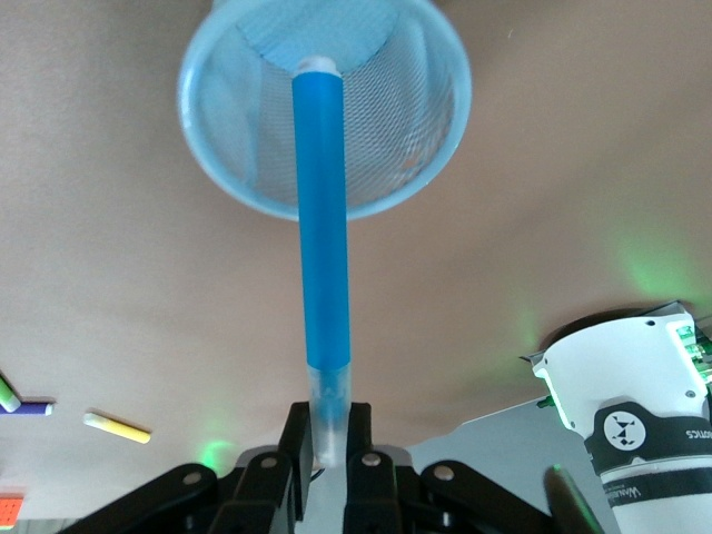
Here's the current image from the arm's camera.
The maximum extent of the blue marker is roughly 13.3 centimeters.
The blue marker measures 1.4 centimeters across.
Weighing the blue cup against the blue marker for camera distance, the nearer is the blue marker.
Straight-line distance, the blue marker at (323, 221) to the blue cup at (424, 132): 6.0 centimeters.
